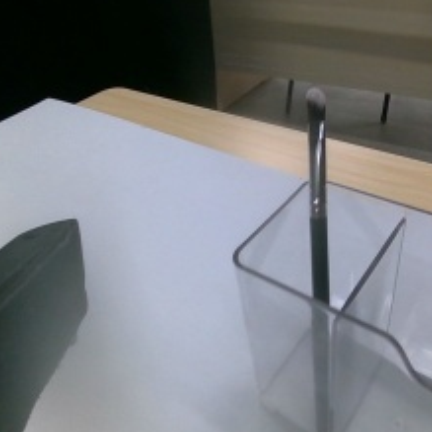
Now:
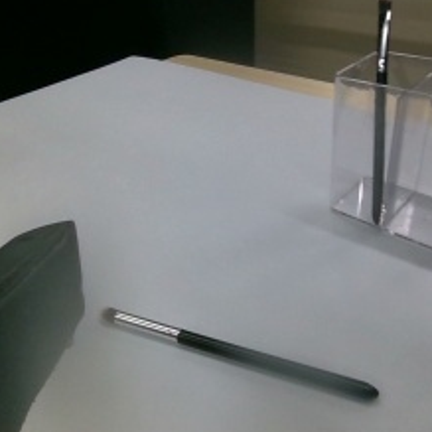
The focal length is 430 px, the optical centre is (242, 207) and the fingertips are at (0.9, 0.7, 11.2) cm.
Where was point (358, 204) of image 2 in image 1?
[295, 410]
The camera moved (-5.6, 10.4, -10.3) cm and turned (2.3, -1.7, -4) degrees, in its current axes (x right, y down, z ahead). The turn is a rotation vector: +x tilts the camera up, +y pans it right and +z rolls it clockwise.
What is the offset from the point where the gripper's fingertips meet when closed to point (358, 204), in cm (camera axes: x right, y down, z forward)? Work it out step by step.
Match in image 1: (295, 410)
Lens distortion: small
Corrected for the turn = (295, 410) rotated by (-2.3, 1.7, 4) degrees = (294, 436)
Parallax in y = 436 - 204 = 232 px
Pixels from centre = 436 - 207 = 229 px
Depth = (focal length · move down - pixels from centre · move ahead) / parallax = (430 · 10.4 - 229 · (-10.3)) / 232 = (4472 - (-2358.7)) / 232 = 6830.7 / 232 = 29.4 cm
Right of the camera = (x - centre x) · depth / focal length = (358 - 242) · 29.4 / 430 = 7.9 cm
Down from the camera = (y - centre y) · depth / focal length = (204 - 207) · 29.4 / 430 = -0.2 cm
Offset = (right, down, depth) - fingertips = (7.9, -0.2, 29.4) - (0.9, 0.7, 11.2) = (7.0, -0.9, 18.2) cm
Between the fingers? no
